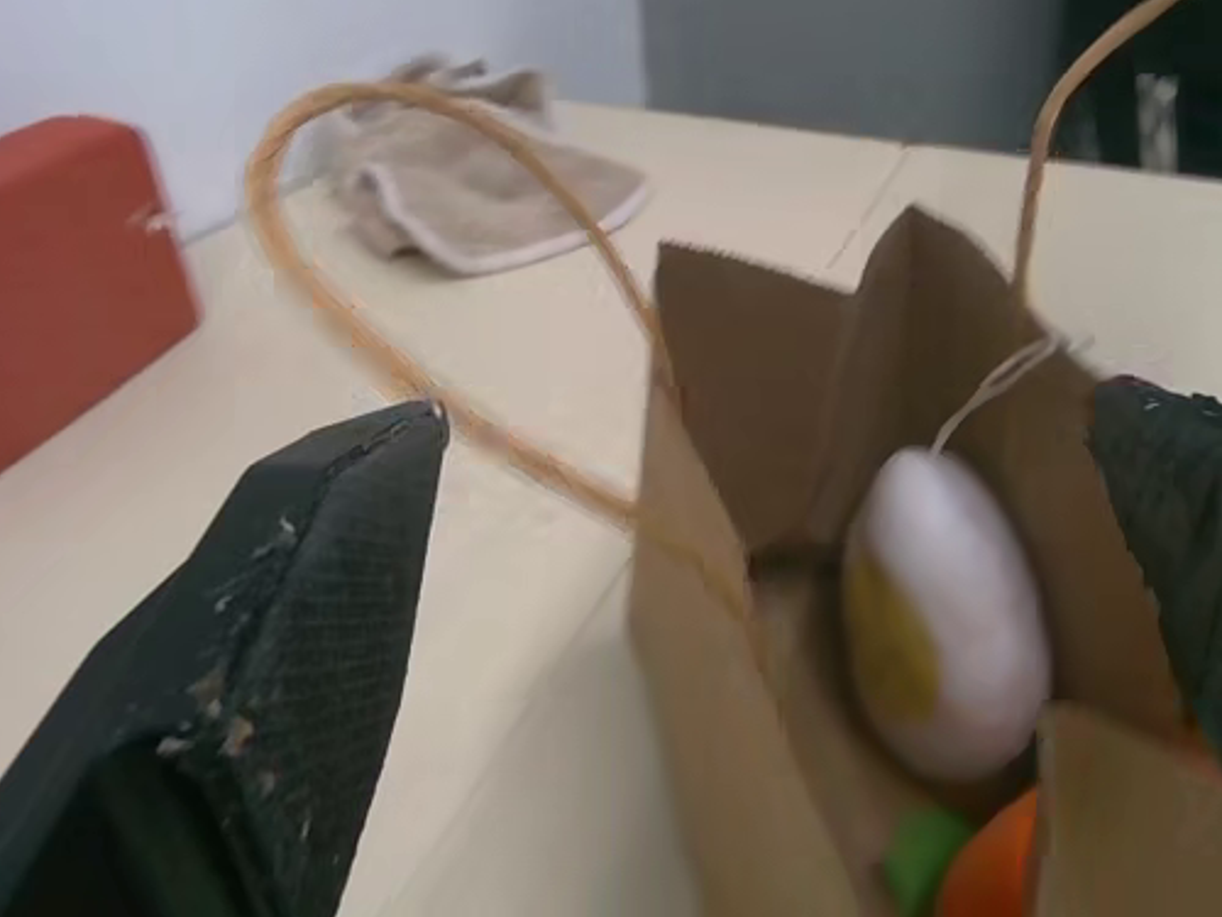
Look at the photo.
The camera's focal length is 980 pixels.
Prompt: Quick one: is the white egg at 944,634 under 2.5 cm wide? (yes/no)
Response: No

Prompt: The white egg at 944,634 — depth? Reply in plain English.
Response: Maybe 25.0 cm.

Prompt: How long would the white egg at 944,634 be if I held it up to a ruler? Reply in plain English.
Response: Maybe 9.0 cm.

